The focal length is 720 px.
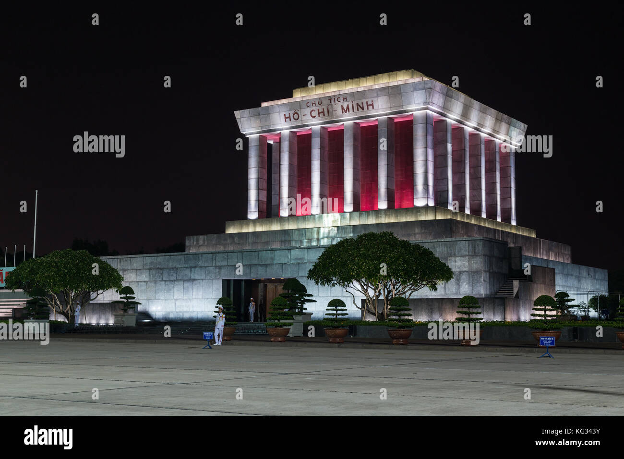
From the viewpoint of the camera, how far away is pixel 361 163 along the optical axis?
70.4 m

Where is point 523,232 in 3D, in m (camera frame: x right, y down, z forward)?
(21.13, 0.31, 72.25)

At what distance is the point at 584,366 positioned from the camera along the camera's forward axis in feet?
72.9

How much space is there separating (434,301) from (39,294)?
30.1 metres

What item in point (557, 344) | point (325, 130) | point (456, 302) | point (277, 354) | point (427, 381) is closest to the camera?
point (427, 381)

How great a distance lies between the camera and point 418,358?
26.2 meters

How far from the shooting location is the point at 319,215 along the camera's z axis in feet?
214

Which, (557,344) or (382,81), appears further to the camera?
(382,81)

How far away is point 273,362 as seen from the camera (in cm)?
2370

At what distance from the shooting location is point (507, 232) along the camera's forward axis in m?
63.3

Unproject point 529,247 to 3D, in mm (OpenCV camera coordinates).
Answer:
(19349, 1604, 64562)

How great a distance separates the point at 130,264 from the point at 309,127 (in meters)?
21.3

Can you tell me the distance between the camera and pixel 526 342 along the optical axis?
3744cm

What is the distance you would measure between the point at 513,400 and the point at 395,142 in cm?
5795

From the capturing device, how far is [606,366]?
2234 centimetres

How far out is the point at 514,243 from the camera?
62.2m

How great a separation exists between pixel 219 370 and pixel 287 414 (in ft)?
30.0

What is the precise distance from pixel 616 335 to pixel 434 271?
11.3m

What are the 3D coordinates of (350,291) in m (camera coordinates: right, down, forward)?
(2.79, 4.54, 52.91)

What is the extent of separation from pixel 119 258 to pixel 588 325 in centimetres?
4399

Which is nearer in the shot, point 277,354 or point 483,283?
point 277,354

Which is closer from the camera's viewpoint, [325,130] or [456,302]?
[456,302]

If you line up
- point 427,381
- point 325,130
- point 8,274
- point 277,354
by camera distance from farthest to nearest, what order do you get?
point 325,130
point 8,274
point 277,354
point 427,381
